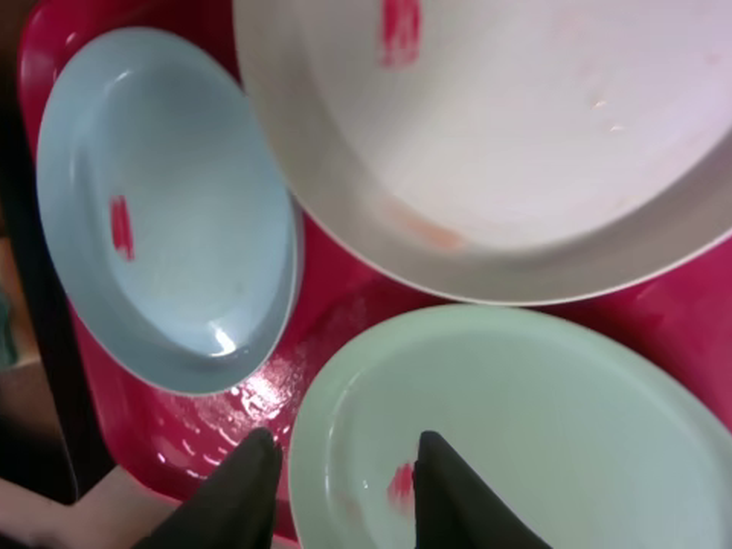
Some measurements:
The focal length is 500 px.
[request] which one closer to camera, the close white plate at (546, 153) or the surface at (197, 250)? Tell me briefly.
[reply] The close white plate at (546, 153) is nearer.
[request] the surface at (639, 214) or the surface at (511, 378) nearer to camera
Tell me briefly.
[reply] Going with the surface at (639, 214).
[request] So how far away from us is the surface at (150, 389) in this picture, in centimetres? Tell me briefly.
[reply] Its depth is about 31.3 cm.
